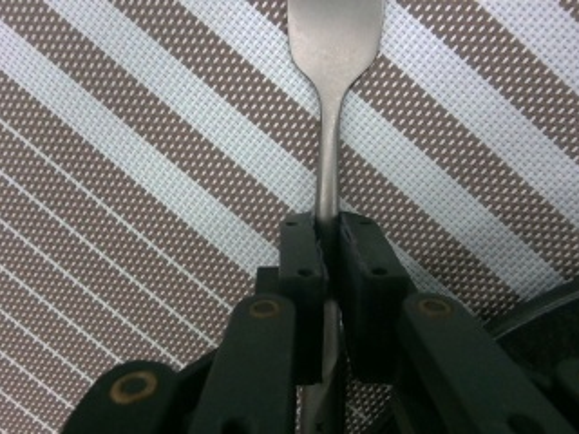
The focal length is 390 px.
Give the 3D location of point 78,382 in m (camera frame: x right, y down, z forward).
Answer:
(-0.069, 0.054, 0.129)

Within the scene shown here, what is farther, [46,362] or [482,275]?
[46,362]

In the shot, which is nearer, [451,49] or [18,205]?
[451,49]

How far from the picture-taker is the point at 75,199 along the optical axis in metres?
0.117

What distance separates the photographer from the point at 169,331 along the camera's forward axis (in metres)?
0.121

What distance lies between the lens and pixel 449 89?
10.0 cm

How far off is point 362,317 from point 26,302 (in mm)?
112

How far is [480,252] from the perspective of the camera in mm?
106

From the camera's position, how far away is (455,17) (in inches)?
3.80

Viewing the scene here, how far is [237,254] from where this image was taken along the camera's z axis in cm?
11.4

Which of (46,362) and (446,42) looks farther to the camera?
(46,362)

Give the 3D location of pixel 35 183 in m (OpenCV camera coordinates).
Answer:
(-0.076, -0.010, 0.117)

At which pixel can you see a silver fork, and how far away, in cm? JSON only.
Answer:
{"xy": [330, 55], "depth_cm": 9.1}

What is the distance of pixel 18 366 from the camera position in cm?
13.0

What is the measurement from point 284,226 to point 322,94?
3.3 centimetres

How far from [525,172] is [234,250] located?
0.082 meters

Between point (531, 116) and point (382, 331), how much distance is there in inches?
2.76

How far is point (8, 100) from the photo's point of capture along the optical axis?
11.4cm

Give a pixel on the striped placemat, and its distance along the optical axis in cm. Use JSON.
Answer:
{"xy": [89, 181], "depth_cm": 11.5}
